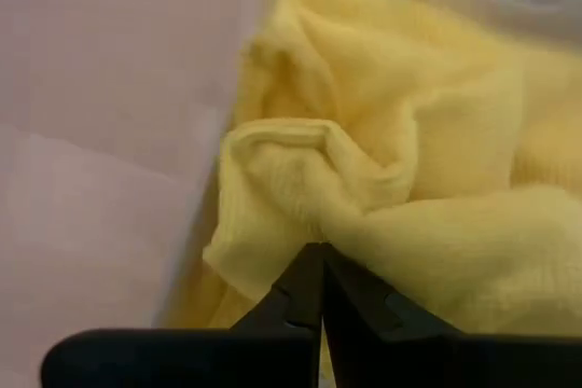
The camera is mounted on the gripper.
1. Viewed in portrait after a clockwise quarter-turn, does the white bin at (85,162) lie toward the bottom or top?
top
2. When adding a border on one side to centre the yellow towel at (418,162), which side is left without a border, right or left?
left
